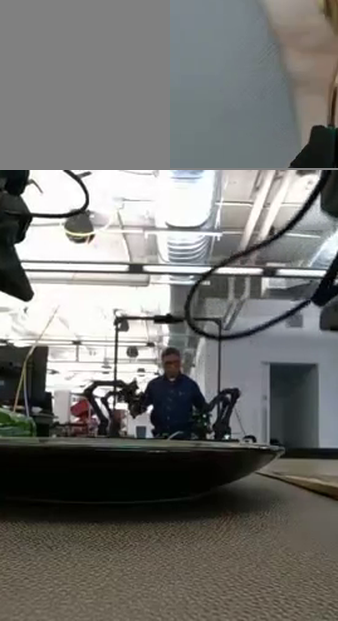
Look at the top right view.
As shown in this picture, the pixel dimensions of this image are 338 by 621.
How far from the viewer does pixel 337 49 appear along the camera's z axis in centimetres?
13.1

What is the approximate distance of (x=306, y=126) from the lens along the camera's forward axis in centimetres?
14.4

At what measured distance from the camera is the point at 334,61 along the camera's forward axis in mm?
132

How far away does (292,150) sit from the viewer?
0.15m

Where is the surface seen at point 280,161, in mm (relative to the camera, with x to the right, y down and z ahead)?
(14, 40, 153)

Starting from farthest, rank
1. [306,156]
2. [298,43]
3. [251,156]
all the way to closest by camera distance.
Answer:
[251,156] > [298,43] > [306,156]

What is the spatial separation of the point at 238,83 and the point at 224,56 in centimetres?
1.5

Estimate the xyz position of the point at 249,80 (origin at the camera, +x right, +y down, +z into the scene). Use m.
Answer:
(-0.001, -0.001, 0.145)

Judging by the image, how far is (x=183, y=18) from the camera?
14.6 centimetres

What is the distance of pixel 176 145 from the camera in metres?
0.17

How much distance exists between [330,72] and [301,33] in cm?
2.2

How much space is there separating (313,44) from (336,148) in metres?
0.06

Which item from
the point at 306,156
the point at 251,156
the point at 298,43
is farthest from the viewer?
the point at 251,156

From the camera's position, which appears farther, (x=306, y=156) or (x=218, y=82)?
(x=218, y=82)

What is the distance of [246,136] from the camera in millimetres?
154

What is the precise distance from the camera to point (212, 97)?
6.01 inches

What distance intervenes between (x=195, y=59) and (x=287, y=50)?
0.04m

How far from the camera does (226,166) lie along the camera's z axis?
0.16m

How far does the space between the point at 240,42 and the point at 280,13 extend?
2.3cm

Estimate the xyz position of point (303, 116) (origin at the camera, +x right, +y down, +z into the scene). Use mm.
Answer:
(25, 16, 143)

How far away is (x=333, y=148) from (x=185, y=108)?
9.5 centimetres

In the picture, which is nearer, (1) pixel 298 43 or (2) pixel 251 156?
(1) pixel 298 43
